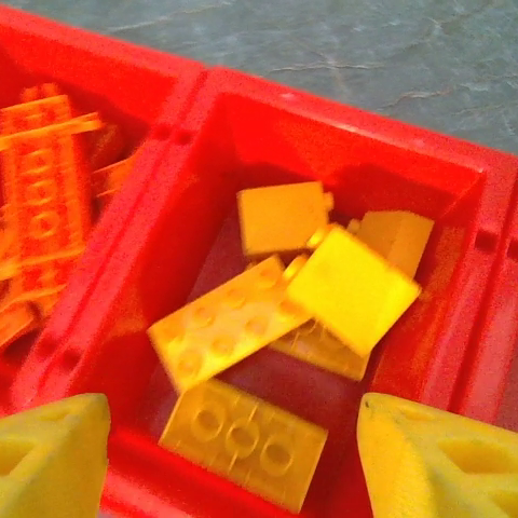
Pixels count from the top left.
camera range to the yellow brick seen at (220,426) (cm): 17.7
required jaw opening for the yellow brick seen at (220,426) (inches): 1.3
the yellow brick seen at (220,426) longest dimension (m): 0.062
